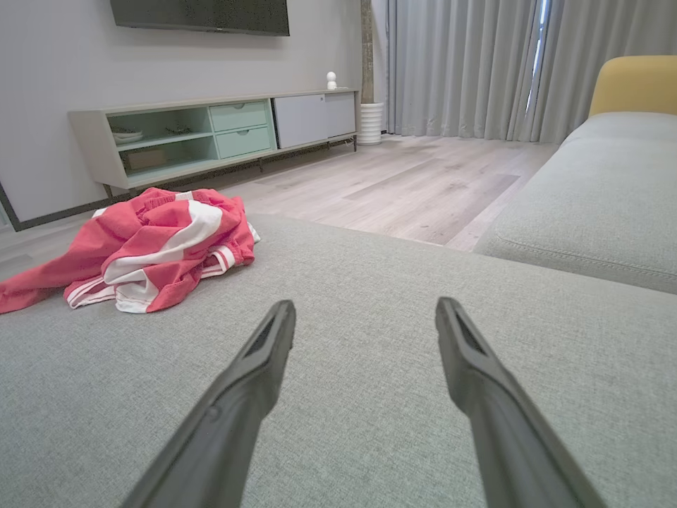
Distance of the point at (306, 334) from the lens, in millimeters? 279 mm
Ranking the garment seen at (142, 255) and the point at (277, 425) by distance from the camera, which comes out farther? the garment seen at (142, 255)
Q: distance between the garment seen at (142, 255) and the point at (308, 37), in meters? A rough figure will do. 3.12 m
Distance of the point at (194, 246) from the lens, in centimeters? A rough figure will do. 37 cm
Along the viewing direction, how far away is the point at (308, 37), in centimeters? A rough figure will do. 294 cm
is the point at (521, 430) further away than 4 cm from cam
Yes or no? yes
